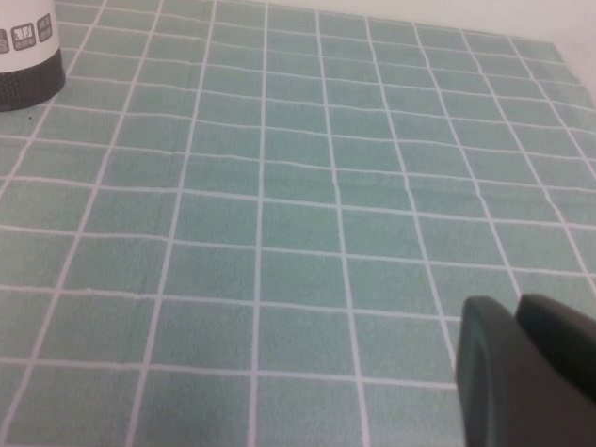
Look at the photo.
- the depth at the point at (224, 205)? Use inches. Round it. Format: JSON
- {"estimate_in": 15}
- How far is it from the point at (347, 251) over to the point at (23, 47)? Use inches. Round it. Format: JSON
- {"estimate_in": 10}
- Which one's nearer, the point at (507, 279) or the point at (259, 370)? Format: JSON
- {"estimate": "point at (259, 370)"}
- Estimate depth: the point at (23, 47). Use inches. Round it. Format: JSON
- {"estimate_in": 15}
